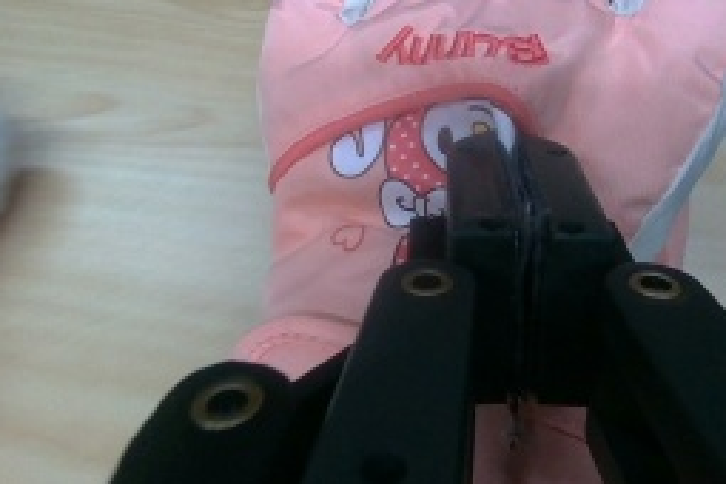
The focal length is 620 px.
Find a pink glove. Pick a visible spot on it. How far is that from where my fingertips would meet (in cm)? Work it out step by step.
Where the fingertips would meet: at (492, 195), depth ~ 11.2 cm
Pink glove: at (471, 18), depth ~ 12.2 cm
Ahead = object depth - fingertip depth = 12.2 - 11.2 = 1.0 cm
Right of the fingertips ~ -0.3 cm
Down from the fingertips ~ -3.4 cm
Distance = sqrt(ahead**2 + right**2 + down**2) = sqrt(1.0**2 + (-0.3)**2 + (-3.4)**2) = 3.6 cm
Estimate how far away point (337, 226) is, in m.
0.11
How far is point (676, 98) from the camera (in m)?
0.12
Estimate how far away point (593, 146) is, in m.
0.12
